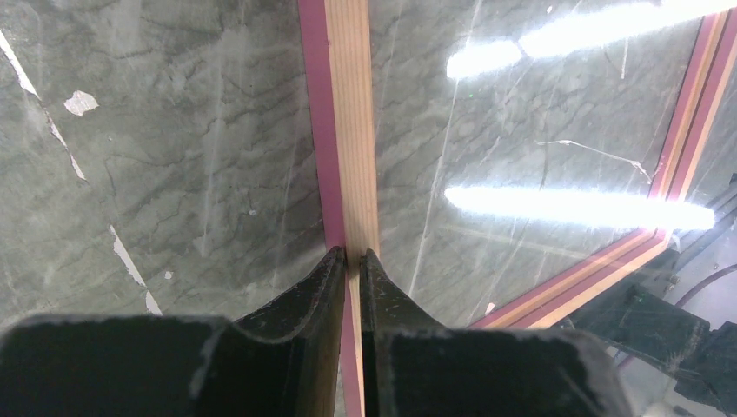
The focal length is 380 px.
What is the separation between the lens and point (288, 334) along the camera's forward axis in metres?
0.067

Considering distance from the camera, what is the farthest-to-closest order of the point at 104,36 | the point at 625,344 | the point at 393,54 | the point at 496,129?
the point at 625,344 > the point at 496,129 > the point at 393,54 > the point at 104,36

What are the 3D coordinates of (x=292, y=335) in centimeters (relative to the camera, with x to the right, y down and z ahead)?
(-1.3, 2.2, 6.6)

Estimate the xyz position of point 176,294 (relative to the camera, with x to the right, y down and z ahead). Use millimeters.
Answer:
(-70, 30, 136)

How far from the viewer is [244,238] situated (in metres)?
0.143

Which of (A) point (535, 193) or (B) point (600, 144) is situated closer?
(A) point (535, 193)

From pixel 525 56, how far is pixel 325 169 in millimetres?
124

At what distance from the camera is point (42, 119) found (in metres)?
0.099

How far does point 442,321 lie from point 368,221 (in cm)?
11.9

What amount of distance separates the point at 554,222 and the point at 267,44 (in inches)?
8.86

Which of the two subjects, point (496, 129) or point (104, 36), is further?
point (496, 129)

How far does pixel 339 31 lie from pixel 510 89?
0.110 m

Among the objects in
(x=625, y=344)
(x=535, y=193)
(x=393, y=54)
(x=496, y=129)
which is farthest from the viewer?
(x=625, y=344)

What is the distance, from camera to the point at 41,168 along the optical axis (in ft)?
0.338

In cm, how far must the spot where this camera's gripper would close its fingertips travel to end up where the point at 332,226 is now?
1.4

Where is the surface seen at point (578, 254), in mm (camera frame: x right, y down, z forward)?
(171, 35, 302)

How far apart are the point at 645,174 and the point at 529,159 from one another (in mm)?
170

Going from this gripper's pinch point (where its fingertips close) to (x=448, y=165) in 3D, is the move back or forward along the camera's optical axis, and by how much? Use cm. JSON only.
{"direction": "forward", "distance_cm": 3.7}

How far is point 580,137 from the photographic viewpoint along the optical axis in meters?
0.242

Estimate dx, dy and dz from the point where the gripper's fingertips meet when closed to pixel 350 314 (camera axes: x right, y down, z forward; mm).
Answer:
(-1, 26, 9)

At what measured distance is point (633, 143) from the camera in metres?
0.285

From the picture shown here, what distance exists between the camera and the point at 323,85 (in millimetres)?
123

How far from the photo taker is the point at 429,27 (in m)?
0.153

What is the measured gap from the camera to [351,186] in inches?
5.36

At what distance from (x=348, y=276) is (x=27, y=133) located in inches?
4.17

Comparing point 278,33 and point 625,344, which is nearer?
point 278,33

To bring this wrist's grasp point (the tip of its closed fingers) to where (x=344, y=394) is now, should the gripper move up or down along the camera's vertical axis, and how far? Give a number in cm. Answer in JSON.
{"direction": "down", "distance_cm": 8.0}
